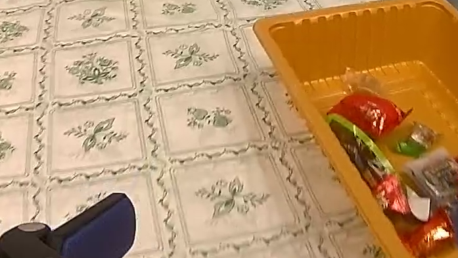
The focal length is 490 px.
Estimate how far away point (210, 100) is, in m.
0.435
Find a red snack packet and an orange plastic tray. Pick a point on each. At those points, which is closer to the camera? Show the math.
Red snack packet: at (368, 112), depth ≈ 39.6 cm
Orange plastic tray: at (434, 64), depth ≈ 49.6 cm
Comparison: 39.6 < 49.6
Answer: red snack packet
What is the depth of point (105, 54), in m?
0.465
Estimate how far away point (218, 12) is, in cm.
54.0
